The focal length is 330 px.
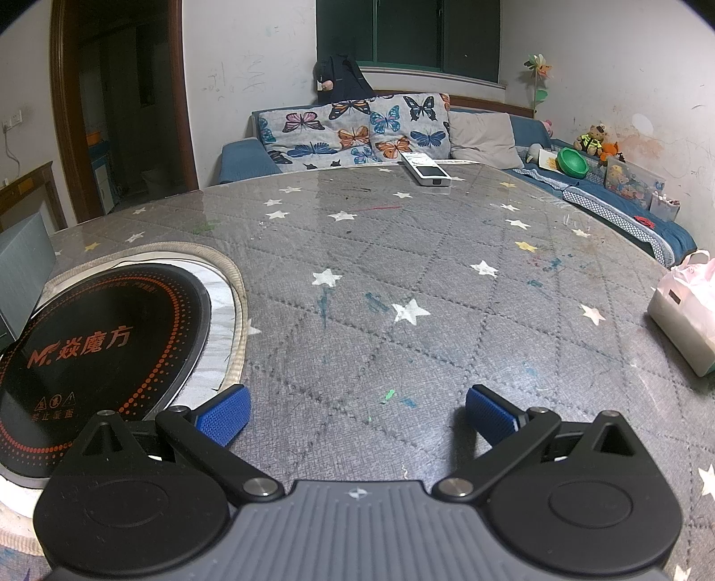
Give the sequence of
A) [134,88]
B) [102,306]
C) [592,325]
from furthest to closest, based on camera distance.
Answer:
[134,88] > [102,306] > [592,325]

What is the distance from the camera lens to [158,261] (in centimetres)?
28.0

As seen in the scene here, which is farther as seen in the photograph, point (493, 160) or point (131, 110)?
point (131, 110)

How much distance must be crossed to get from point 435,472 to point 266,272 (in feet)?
0.618

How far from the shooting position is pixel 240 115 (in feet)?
5.395

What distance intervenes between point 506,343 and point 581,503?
15.1cm

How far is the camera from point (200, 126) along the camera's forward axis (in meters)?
1.587

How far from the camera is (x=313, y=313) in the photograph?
0.680 feet

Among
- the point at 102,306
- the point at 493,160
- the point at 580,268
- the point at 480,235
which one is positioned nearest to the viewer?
the point at 102,306

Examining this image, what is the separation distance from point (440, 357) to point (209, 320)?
152 millimetres

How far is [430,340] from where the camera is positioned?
186 millimetres

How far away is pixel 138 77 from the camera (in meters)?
2.279

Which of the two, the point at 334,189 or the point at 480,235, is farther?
the point at 334,189

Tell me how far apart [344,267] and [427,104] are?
2048mm

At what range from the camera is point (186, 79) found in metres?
1.383

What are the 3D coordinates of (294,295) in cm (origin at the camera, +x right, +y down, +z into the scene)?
(-4.3, -1.0, 22.5)

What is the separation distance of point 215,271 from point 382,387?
18.0 cm

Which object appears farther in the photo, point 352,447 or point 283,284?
point 283,284

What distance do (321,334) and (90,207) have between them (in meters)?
2.335

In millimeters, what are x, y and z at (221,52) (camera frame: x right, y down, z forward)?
(-781, -1487, 1369)

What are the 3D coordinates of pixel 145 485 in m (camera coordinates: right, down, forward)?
(-0.040, 0.033, 0.046)

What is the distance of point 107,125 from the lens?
7.771 ft

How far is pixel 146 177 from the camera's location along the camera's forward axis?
264.3 centimetres
